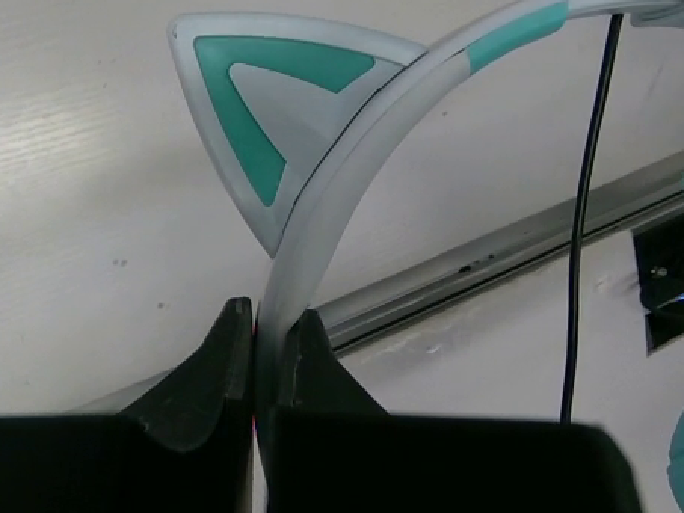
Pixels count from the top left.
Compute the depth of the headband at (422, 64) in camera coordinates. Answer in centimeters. Looks like 12 centimeters.
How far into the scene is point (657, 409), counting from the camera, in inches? Point (657, 409) sits about 23 inches away.
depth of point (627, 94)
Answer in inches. The depth is 21 inches.
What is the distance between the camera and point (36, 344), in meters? Looks like 0.37 meters.
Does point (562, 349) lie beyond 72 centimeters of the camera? no
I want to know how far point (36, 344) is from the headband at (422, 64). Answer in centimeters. It comes to 35 centimeters.
